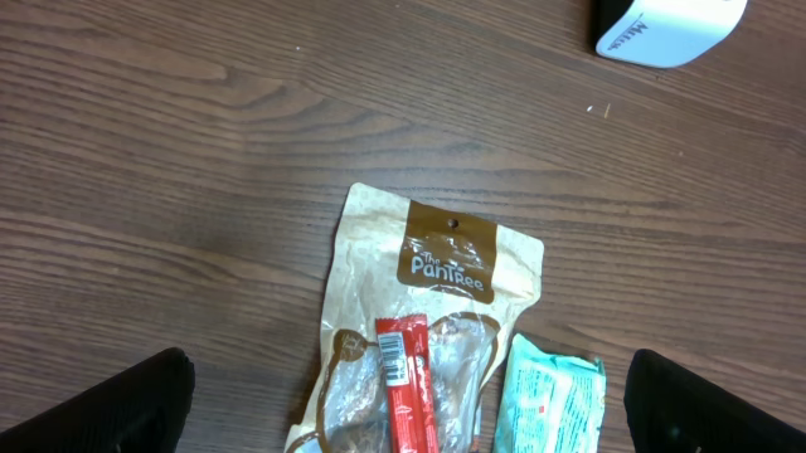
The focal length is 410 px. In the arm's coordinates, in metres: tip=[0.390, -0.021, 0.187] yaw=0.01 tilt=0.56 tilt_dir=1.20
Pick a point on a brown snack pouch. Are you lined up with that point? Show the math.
Brown snack pouch: pixel (430, 262)
Where the gripper would land: (341, 295)
Gap right in the image ≈ 0.057 m
Gap up in the image ≈ 0.022 m
Image right, in the arm's axes = (cos(yaw), sin(yaw)) = (cos(0.01), sin(0.01)) = (1.000, 0.010)
Image up, in the arm's axes = (-sin(yaw), cos(yaw)) = (-0.010, 1.000)
Move = gap right * image right + gap up * image up = 0.057 * (1.000, 0.010) + 0.022 * (-0.010, 1.000) = (0.057, 0.023) m
Target = tip + move = (0.390, -0.021) + (0.057, 0.023) = (0.447, 0.002) m
Distance to move = sqrt(0.057^2 + 0.023^2) = 0.061 m
Lined up (within 0.02 m)? 0.061 >= 0.02, so no
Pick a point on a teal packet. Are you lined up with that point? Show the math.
Teal packet: pixel (556, 384)
Where the gripper would land: (341, 295)
Gap right in the image ≈ 0.150 m
Gap up in the image ≈ -0.063 m
Image right, in the arm's axes = (cos(yaw), sin(yaw)) = (cos(0.01), sin(0.01)) = (1.000, 0.010)
Image up, in the arm's axes = (-sin(yaw), cos(yaw)) = (-0.010, 1.000)
Move = gap right * image right + gap up * image up = 0.150 * (1.000, 0.010) + (-0.063) * (-0.010, 1.000) = (0.151, -0.061) m
Target = tip + move = (0.390, -0.021) + (0.151, -0.061) = (0.541, -0.082) m
Distance to move = sqrt(0.151^2 + (-0.061)^2) = 0.163 m
Lined up (within 0.02 m)? 0.163 >= 0.02, so no
